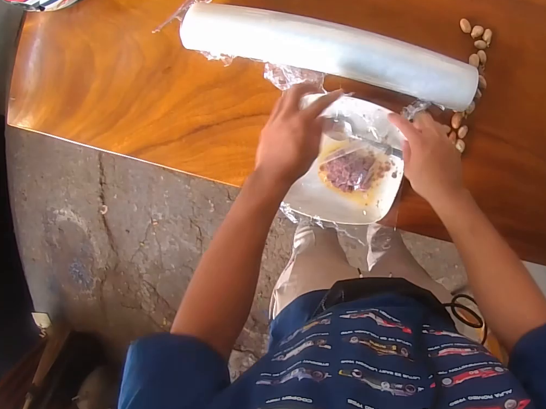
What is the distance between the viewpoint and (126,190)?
5.516ft

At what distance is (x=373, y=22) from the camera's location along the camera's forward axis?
1.763 ft

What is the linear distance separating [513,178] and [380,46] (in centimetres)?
39.4

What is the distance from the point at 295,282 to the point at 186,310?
31.3cm

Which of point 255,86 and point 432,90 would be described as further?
point 255,86

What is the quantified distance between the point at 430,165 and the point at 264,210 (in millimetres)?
242

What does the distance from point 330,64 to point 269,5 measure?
0.192 meters

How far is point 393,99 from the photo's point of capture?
54.5cm

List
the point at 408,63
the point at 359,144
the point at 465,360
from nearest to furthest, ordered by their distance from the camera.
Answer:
1. the point at 465,360
2. the point at 408,63
3. the point at 359,144

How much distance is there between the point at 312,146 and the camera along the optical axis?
1.543ft

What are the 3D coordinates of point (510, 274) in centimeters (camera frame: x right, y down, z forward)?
(29.2, 9.0, 33.6)

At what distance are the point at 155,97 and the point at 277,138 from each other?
1.129 ft

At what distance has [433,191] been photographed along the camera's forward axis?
432 mm

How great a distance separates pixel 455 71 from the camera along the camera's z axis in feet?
1.495

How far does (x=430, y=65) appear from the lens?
0.459 meters

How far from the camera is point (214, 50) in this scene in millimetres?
542

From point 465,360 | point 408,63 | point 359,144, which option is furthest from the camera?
point 359,144

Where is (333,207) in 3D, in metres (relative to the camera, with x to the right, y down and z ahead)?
(0.113, 0.006, 0.623)

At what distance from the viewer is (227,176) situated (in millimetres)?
656

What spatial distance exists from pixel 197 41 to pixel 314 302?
49.5 cm

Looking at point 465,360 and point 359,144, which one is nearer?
point 465,360

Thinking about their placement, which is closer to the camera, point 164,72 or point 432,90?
point 432,90

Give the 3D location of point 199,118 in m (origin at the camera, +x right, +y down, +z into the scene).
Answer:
(-0.150, -0.165, 0.638)
